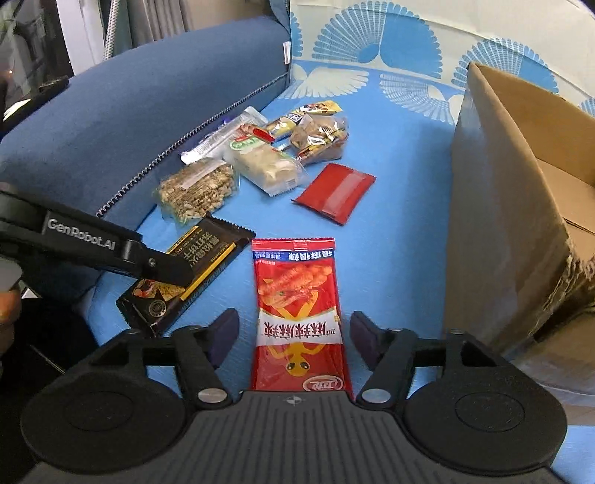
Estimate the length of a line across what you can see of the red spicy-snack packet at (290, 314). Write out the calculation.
Actual size ~ 5.4 cm
Endpoints: (258, 314), (340, 315)
Size in pixels = sqrt((340 - 258)**2 + (315 - 314)**2) = 82 px
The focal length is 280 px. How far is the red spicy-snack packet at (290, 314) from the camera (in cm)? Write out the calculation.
Depth = focal length * actual size / size in pixels = 280 * 5.4 / 82 = 18.4 cm
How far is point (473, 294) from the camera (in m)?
0.129
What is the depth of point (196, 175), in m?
0.265
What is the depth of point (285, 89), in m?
0.526
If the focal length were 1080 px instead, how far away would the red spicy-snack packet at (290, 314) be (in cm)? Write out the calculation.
Depth = focal length * actual size / size in pixels = 1080 * 5.4 / 82 = 71.1 cm
